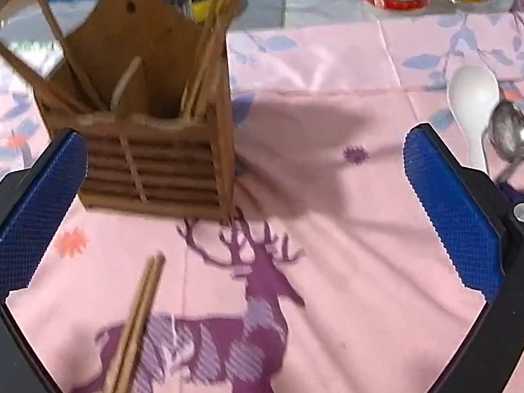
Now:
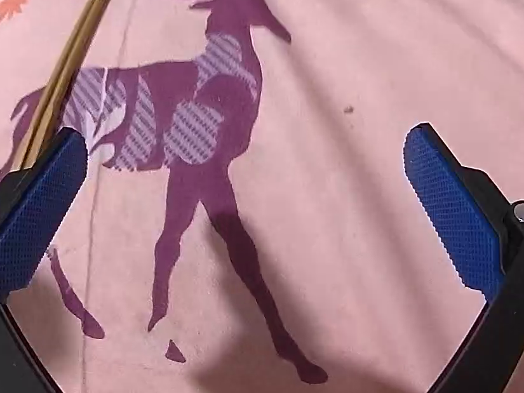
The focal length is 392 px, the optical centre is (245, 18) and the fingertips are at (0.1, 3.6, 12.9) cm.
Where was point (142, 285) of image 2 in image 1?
out of view
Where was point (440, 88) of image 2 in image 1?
[401, 332]
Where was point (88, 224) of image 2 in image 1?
out of view
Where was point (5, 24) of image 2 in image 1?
[68, 260]
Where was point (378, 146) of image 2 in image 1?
[363, 368]
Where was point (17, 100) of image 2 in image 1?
[97, 329]
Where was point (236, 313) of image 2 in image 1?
out of view
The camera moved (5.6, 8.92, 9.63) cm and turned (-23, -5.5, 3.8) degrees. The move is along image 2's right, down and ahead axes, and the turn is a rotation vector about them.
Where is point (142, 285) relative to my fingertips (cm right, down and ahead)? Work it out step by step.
In image 1: out of view, so can't triangulate
Depth by eye ≈ 12.2 cm
Right of the camera ≈ -4.0 cm
Down from the camera ≈ 10.4 cm
Offset = (right, down, depth) - fingertips = (-4.0, 10.4, 12.2) - (0.1, 3.6, 12.9) = (-4.1, 6.8, -0.7) cm
Would the fingertips close on that exact spot? no
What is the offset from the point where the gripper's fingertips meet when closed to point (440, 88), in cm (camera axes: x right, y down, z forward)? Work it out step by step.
In image 1: (401, 332)
Lens distortion: too large to triangulate
Depth by eye ≈ 14.9 cm
Right of the camera ≈ 8.2 cm
Down from the camera ≈ 3.0 cm
Offset = (right, down, depth) - fingertips = (8.2, 3.0, 14.9) - (0.1, 3.6, 12.9) = (8.1, -0.6, 2.0) cm
Would the fingertips close on that exact spot? no
